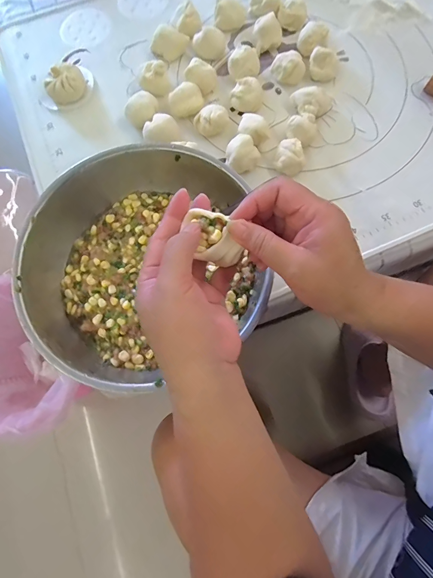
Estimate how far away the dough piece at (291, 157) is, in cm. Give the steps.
Edges: (291, 138), (291, 177)
True size ~ 5.3 cm
Apparent size = 177 - 138 = 39 px
Focal length ~ 310 px
Depth = focal length * true size / apparent size = 310 * 5.3 / 39 = 42.1 cm
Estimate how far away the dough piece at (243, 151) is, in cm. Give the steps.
Edges: (241, 133), (241, 174)
True size ~ 5.5 cm
Apparent size = 174 - 133 = 41 px
Depth = focal length * true size / apparent size = 310 * 5.5 / 41 = 41.6 cm
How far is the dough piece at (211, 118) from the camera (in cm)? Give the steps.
Edges: (193, 120), (229, 120)
True size ~ 5.1 cm
Apparent size = 229 - 193 = 36 px
Depth = focal length * true size / apparent size = 310 * 5.1 / 36 = 43.9 cm
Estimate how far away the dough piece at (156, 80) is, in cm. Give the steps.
Edges: (156, 59), (156, 97)
True size ~ 5.5 cm
Apparent size = 97 - 59 = 38 px
Depth = focal length * true size / apparent size = 310 * 5.5 / 38 = 44.9 cm
